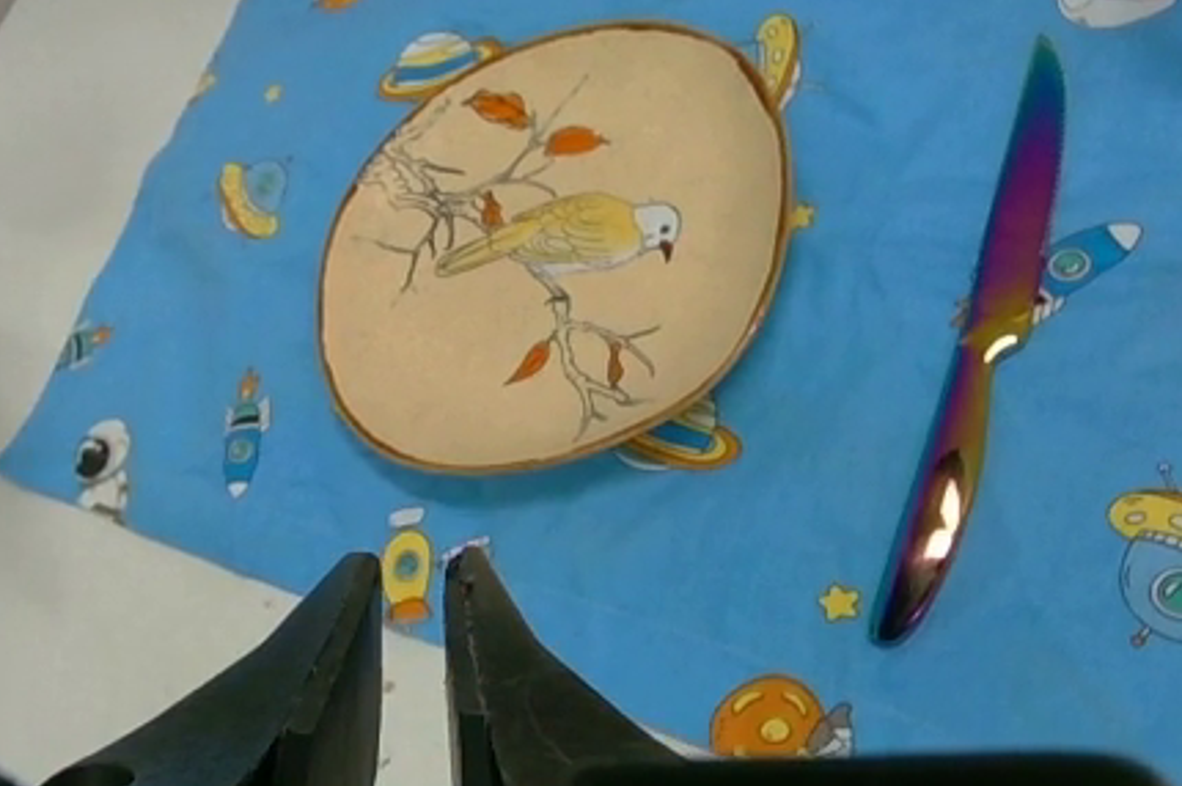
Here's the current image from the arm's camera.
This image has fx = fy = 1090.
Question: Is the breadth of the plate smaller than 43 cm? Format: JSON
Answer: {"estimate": true}

